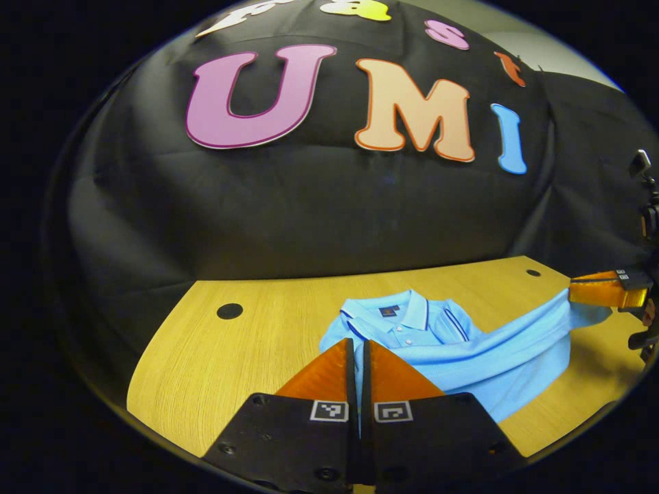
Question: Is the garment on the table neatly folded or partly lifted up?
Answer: Partly lifted up

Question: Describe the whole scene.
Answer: A fisheye view shows a shirt lying on a wooden table, with one part of it pulled up by a gripper on the right. Another gripper with orange fingertips is at the bottom of the view. Behind the table hangs a dark cloth with large colourful letters on it.

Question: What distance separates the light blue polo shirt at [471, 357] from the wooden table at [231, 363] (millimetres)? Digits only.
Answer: 308

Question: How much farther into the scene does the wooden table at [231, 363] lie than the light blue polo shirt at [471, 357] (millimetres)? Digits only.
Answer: 67

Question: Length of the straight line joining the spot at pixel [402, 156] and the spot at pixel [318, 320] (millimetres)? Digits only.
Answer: 407

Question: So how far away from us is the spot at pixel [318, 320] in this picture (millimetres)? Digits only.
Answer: 354

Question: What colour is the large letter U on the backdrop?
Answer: Purple or pinkish purple

